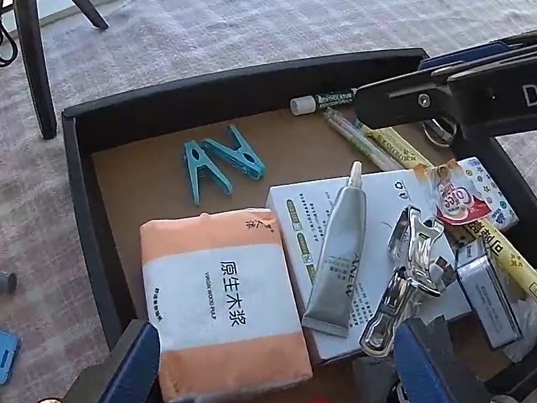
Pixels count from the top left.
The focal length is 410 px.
Suppose two copies of the metal clip near (401, 284) slid sideways at the same speed in opposite directions. Which way, right or left, is the one that exits the photo first going?

right

If the metal clip near (401, 284) gets towed away from the middle of the image, which side goes last, left or right?

left

